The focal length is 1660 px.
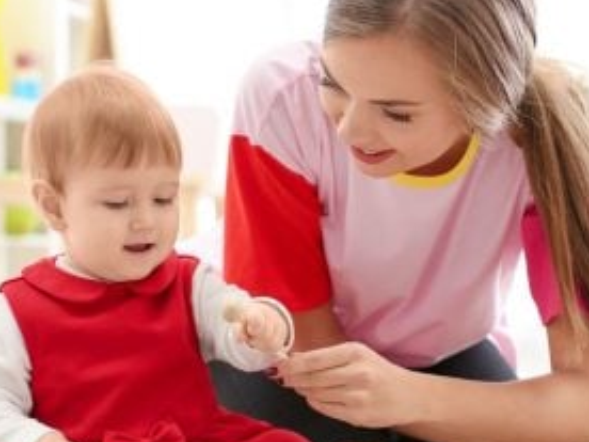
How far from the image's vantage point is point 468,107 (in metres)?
1.31

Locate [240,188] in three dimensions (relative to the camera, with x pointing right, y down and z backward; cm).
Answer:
(-5, -3, -154)

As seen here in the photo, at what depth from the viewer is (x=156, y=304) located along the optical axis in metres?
1.39

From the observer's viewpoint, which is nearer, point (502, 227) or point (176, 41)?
point (502, 227)

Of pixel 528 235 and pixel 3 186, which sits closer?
pixel 528 235

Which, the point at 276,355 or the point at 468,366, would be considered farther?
the point at 468,366

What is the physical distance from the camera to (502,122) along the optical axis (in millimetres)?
1370

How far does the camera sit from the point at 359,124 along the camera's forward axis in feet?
4.26

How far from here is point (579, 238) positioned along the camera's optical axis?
4.74ft

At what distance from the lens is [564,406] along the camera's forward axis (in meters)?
1.48

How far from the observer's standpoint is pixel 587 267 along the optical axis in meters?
1.45

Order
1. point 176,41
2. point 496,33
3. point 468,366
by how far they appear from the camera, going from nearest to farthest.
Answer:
point 496,33 → point 468,366 → point 176,41

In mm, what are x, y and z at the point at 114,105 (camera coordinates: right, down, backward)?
(-146, -93, -1347)

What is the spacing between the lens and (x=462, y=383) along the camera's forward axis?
56.9 inches

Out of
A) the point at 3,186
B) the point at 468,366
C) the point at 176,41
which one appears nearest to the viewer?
the point at 468,366

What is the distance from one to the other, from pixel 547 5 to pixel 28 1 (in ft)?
4.65

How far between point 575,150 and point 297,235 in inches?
10.6

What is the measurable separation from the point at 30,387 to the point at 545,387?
1.49 ft

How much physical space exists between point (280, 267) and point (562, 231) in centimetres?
26

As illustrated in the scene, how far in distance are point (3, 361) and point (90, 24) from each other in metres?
2.01

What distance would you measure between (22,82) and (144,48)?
1.15 metres

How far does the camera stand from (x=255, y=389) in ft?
5.29

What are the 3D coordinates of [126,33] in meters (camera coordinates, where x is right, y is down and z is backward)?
(-0.34, -0.38, -3.38)
